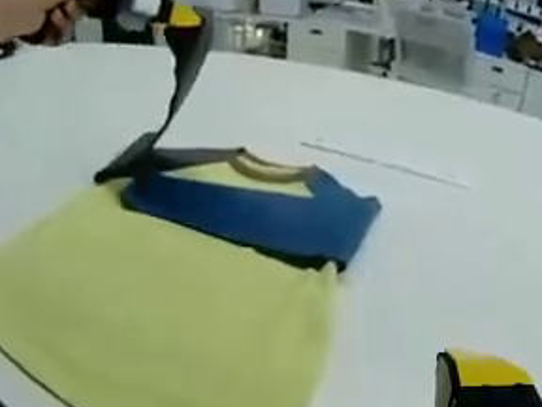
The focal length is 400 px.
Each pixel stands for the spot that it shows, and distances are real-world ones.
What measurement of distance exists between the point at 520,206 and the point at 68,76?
45.13 inches

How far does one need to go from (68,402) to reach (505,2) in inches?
259.32

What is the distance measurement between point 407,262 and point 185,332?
9.77 inches

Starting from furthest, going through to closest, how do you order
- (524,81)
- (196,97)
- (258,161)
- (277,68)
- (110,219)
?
(524,81), (277,68), (196,97), (258,161), (110,219)

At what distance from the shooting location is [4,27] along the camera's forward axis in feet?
0.829

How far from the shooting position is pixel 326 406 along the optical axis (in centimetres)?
26.8

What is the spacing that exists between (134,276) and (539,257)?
49.0 centimetres

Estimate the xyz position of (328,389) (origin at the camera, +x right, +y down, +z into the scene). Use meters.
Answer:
(0.048, 0.142, 0.281)

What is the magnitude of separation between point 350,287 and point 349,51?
234.5cm

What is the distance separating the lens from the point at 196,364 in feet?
0.951

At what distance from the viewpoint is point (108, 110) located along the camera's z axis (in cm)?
76.3

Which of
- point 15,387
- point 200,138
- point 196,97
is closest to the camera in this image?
point 15,387

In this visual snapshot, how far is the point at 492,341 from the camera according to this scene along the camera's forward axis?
32.1 centimetres

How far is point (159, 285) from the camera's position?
0.361 meters

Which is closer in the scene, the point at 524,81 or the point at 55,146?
the point at 55,146

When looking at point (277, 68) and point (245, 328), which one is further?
point (277, 68)

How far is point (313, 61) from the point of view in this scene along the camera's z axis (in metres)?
2.477

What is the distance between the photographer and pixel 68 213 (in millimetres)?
439

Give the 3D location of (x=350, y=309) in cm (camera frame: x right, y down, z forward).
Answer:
(7.6, 9.8, 35.7)

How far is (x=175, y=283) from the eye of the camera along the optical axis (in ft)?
1.197

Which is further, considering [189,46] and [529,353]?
[189,46]

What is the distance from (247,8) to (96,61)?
177.6 centimetres

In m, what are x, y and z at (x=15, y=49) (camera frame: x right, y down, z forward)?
(-1.123, -0.694, 1.419)
